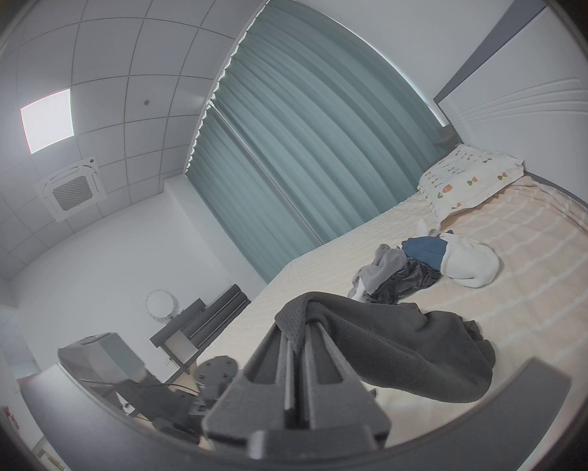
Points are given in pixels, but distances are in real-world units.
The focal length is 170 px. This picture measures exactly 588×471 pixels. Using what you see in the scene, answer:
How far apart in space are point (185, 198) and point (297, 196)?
228.0 centimetres

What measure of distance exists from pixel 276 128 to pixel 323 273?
1.60 m

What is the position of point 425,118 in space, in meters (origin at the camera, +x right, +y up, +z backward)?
(1.091, 0.947, -1.009)

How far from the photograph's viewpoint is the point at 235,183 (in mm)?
2421

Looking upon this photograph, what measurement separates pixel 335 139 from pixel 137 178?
119.90 inches

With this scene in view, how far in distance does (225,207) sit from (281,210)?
3.926 ft

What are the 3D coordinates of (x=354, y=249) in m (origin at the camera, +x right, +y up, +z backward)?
(0.393, -0.090, -1.082)

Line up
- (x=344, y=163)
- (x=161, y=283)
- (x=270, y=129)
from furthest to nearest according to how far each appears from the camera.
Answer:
(x=161, y=283)
(x=270, y=129)
(x=344, y=163)

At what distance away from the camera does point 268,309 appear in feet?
3.78

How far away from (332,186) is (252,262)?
214.9cm

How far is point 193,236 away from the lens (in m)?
2.92

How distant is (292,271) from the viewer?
162.1 centimetres

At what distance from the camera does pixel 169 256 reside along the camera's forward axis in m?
2.65

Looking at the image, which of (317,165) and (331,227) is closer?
(317,165)

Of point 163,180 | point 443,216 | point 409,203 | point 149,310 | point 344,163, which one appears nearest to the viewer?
point 443,216

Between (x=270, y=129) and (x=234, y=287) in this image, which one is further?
(x=234, y=287)

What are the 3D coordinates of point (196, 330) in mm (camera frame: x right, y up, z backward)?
(-1469, -1443, -2182)

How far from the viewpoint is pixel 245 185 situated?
2.34 m

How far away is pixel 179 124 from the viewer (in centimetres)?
192.4

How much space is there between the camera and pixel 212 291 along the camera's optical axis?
9.541 feet

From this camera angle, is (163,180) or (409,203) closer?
(409,203)

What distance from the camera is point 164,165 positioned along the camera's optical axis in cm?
239.8

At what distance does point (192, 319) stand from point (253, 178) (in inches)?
90.59
